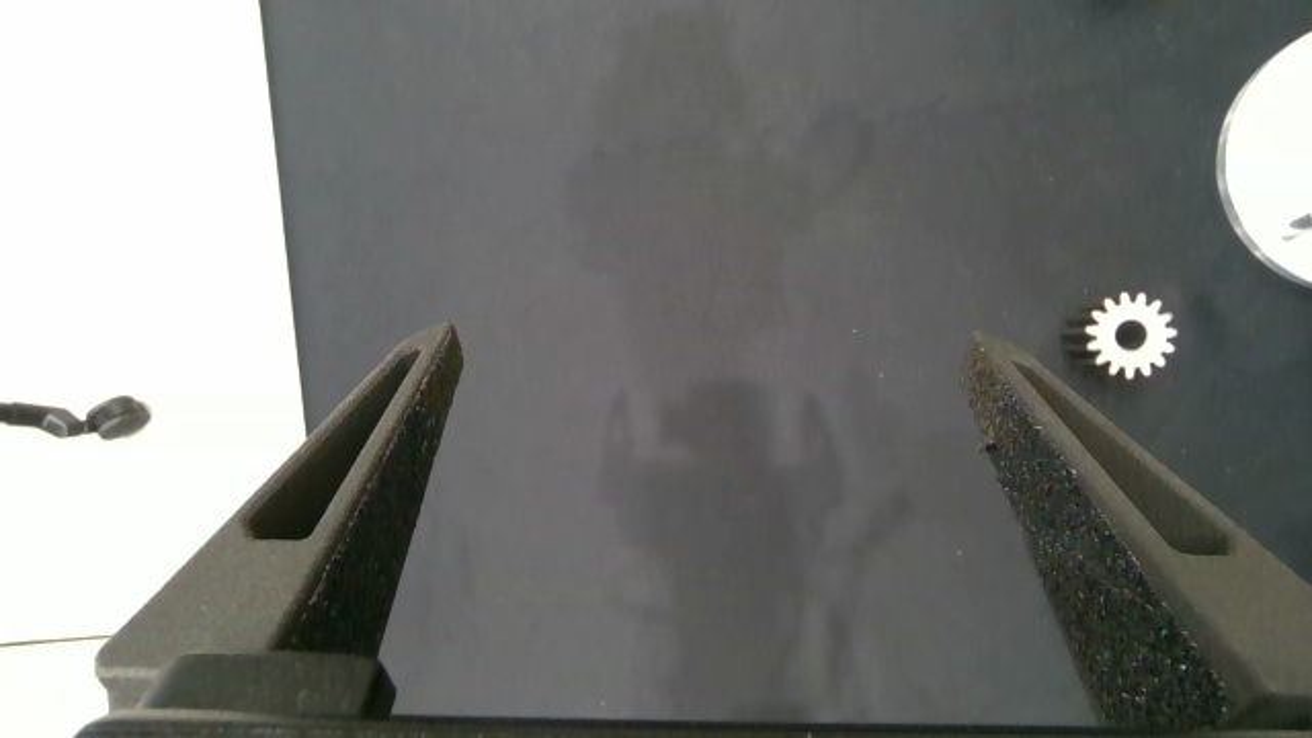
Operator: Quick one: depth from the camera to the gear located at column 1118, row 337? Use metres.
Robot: 0.333
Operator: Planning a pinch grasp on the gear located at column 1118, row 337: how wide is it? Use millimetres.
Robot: 43
